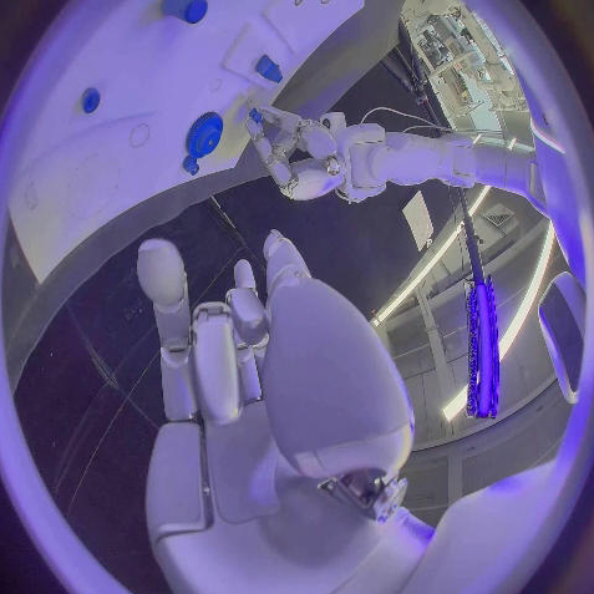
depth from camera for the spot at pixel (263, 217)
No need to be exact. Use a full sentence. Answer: Along the camera's viewing axis, the spot at pixel (263, 217) is 0.88 meters out.
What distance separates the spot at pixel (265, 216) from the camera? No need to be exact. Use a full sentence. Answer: From the look of it, the spot at pixel (265, 216) is 0.88 meters from the camera.
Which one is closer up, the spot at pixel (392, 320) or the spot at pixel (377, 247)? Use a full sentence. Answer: The spot at pixel (392, 320) and the spot at pixel (377, 247) differ in depth, and the closer of them is the spot at pixel (377, 247).
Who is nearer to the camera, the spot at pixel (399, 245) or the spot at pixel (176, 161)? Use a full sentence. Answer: From the camera's viewpoint, the closer of the spot at pixel (399, 245) and the spot at pixel (176, 161) is the spot at pixel (176, 161).
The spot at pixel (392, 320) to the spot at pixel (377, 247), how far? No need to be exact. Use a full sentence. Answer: The direct distance between the spot at pixel (392, 320) and the spot at pixel (377, 247) works out to 2.15 meters.
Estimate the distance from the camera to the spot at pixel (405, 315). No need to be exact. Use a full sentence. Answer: In this image, the depth of the spot at pixel (405, 315) is roughly 2.51 meters.
